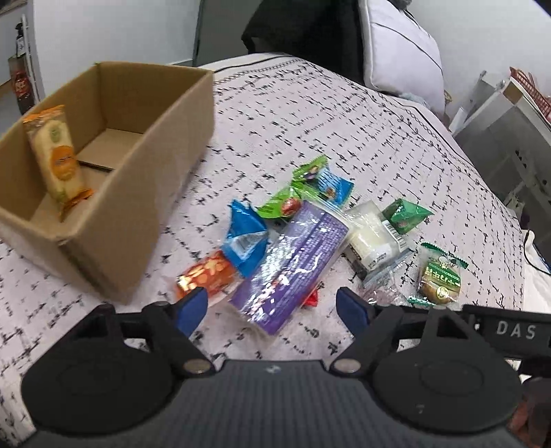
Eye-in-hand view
Compute the depth of the long purple pack located at <293, 258> in camera coordinates. (in metres)
~0.17 m.
what is distance of the blue pack located at <246, 238> to the camera
(in metres)
~0.19 m.
Please tell me the depth of the cookie located at <441, 276> as seen from the camera. (in metres)
~0.20 m.
Estimate the distance from the camera to the white pack located at <372, 238>. (in metres)
~0.21 m.
Next: the pillow located at <403, 55> or the spot at <240, 353>, which is closer to the camera?
The spot at <240, 353>.
